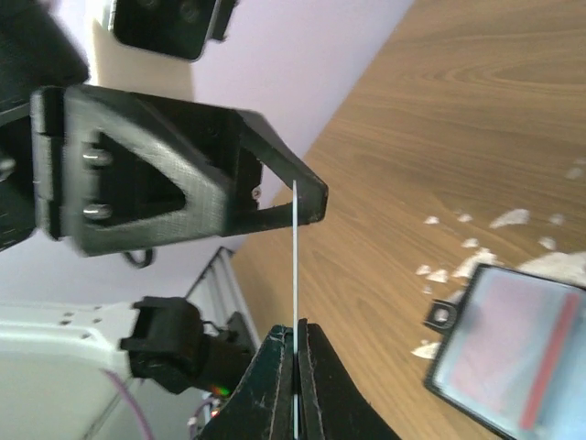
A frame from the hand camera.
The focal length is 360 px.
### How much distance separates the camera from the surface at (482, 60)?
Looks like 40.2 centimetres.

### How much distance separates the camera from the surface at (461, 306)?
Looks like 26.9 centimetres.

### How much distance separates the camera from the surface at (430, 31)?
Looks like 52.4 centimetres.

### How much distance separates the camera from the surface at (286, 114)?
Looks like 66.2 centimetres.

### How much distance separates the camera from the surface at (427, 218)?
Looks like 34.9 centimetres.

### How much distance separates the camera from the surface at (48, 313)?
Looks like 36.6 centimetres.

